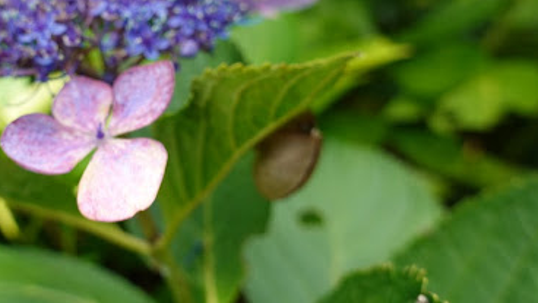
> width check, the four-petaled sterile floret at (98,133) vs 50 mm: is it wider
No.
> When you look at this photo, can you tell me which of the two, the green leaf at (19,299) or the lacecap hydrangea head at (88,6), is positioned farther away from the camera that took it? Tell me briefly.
It's the green leaf.
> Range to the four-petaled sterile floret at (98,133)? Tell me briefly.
Close to 237 mm.
